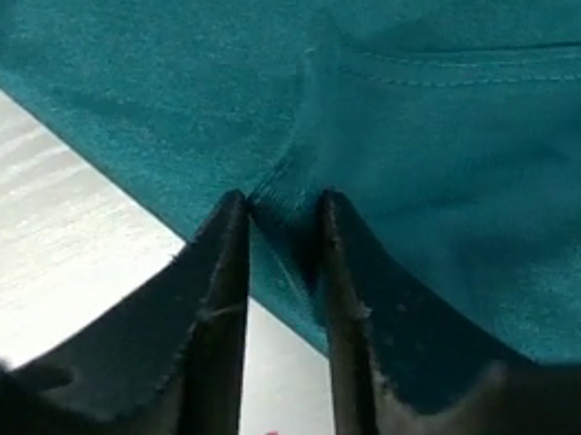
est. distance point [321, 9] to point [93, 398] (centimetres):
10.8
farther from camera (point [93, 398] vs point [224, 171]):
point [224, 171]
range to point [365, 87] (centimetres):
16.5
